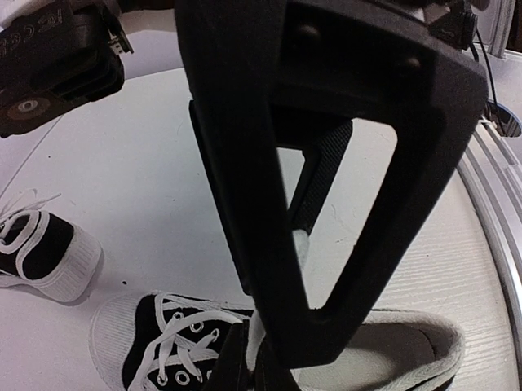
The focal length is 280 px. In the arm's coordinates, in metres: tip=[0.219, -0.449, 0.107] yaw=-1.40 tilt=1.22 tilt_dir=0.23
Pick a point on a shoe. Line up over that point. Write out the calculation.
Shoe: pixel (50, 256)
Where the gripper would land: (279, 365)
Gap right in the image ~ -0.180 m
Gap up in the image ~ 0.063 m
Image right, in the arm's axes = (cos(yaw), sin(yaw)) = (cos(-1.40), sin(-1.40)) = (0.170, -0.985)
Image up, in the arm's axes = (-sin(yaw), cos(yaw)) = (0.985, 0.170)
Move = gap right * image right + gap up * image up = -0.180 * (0.170, -0.985) + 0.063 * (0.985, 0.170) = (0.031, 0.188) m
New position = tip + move = (0.219, -0.449) + (0.031, 0.188) = (0.250, -0.261) m
Distance to move = sqrt(0.031**2 + 0.188**2) = 0.191 m
Lined up before moving (within 0.02 m)? 0.191 >= 0.02, so no
